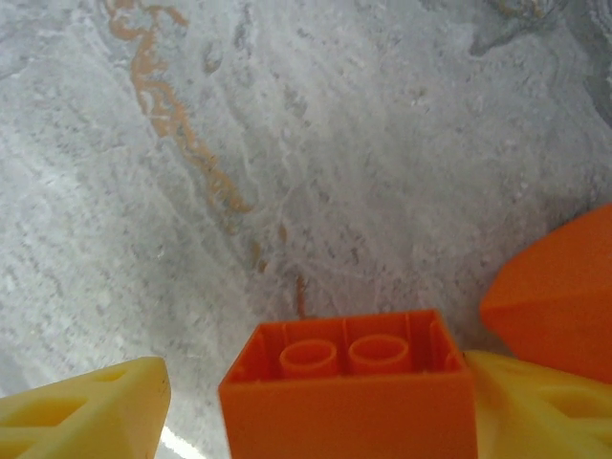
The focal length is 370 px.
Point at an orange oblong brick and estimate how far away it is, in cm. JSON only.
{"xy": [547, 305], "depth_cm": 7.0}
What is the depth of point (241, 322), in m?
0.10
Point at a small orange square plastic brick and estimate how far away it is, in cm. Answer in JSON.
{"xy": [377, 386], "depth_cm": 6.9}
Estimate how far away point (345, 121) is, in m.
0.09
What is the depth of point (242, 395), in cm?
7.2
